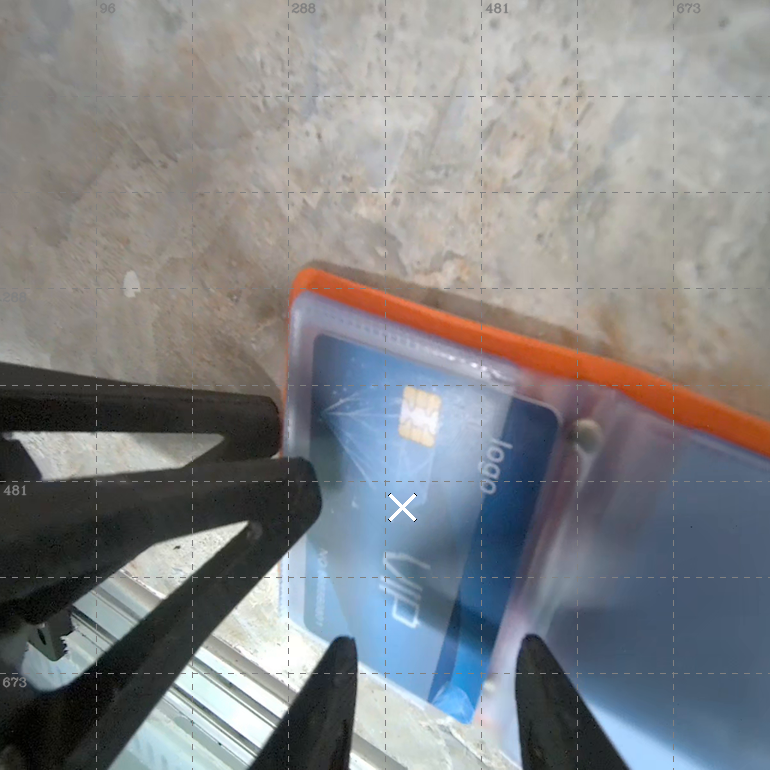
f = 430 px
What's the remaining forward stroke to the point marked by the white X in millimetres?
23mm

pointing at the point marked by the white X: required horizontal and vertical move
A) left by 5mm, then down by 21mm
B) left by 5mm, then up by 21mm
B) left by 5mm, then up by 21mm

